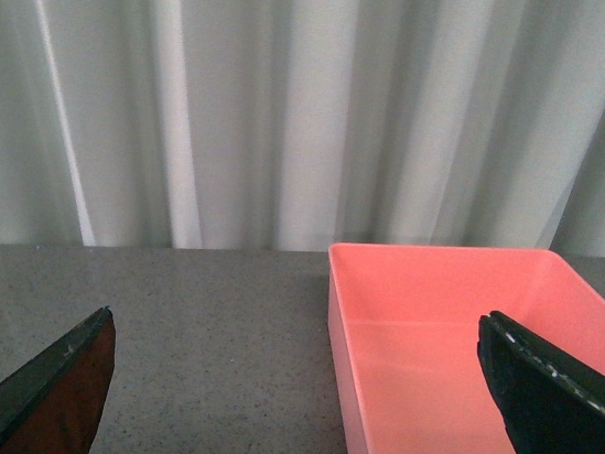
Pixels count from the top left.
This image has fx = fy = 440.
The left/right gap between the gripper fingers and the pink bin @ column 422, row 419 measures 14.8 cm right.
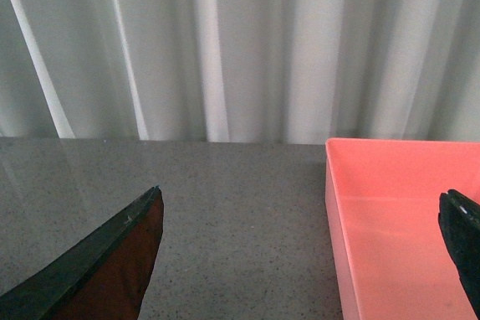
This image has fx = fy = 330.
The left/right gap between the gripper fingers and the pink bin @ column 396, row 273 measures 14.7 cm right.
